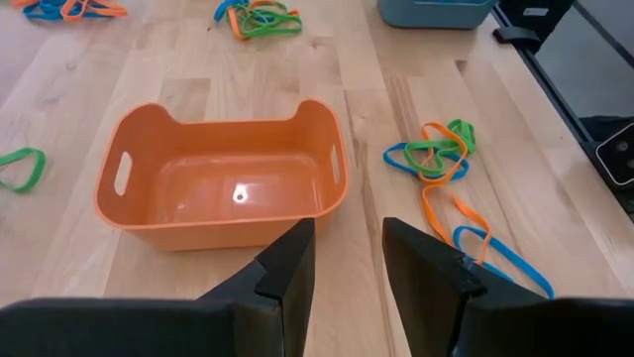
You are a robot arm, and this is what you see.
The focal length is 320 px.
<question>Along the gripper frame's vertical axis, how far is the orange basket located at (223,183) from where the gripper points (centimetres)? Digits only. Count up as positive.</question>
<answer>-3.7</answer>
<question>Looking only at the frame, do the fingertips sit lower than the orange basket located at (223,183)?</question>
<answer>yes</answer>
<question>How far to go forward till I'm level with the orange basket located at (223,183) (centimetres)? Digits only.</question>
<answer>15.1</answer>
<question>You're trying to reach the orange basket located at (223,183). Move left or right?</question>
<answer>left</answer>
